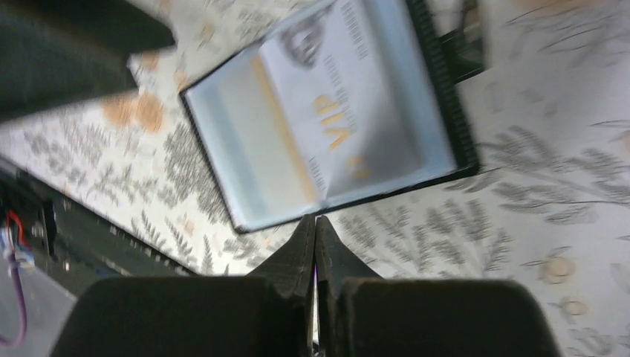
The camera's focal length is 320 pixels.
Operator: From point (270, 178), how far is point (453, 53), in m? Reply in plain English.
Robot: roughly 0.114 meters
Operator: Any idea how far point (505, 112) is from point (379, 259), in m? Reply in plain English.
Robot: That's roughly 0.097 meters.
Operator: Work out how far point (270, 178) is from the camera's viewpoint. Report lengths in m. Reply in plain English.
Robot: 0.189 meters or so.
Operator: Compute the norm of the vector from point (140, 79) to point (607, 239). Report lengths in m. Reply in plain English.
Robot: Roughly 0.287 meters in a straight line.
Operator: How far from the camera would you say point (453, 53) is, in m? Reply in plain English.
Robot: Close to 0.139 meters.
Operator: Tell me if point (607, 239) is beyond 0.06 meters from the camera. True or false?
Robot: true
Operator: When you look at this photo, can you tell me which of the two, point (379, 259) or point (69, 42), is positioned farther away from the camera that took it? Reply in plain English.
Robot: point (379, 259)
